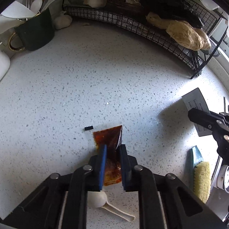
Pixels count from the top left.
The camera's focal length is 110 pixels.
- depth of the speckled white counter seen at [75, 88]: 14.1 cm
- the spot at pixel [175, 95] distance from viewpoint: 15.5 cm
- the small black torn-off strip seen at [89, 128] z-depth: 12.6 cm
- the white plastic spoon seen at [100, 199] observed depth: 9.7 cm
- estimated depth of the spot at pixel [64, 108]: 13.0 cm
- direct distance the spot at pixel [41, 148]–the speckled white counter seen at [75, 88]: 9.4 cm
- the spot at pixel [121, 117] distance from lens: 13.4 cm
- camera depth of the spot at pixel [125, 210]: 9.8 cm
